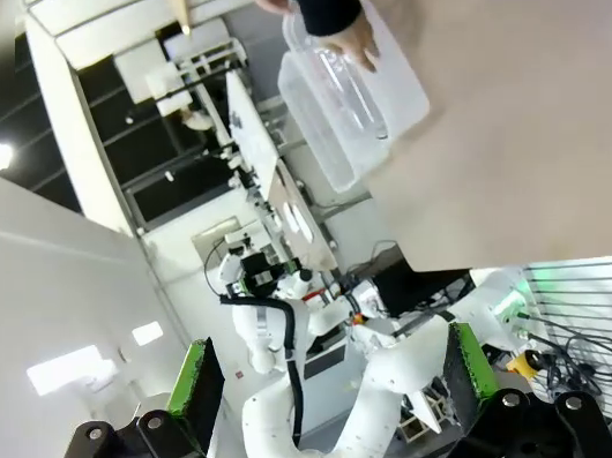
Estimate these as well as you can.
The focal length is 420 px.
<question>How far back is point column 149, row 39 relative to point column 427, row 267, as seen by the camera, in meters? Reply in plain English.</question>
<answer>About 4.24 m.</answer>
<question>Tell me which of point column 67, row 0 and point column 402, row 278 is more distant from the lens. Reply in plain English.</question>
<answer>My answer is point column 67, row 0.</answer>
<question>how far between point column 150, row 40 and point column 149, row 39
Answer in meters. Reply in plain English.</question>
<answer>Straight line: 0.03 m.</answer>
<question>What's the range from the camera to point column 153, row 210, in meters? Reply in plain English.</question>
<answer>I'd say 5.15 m.</answer>
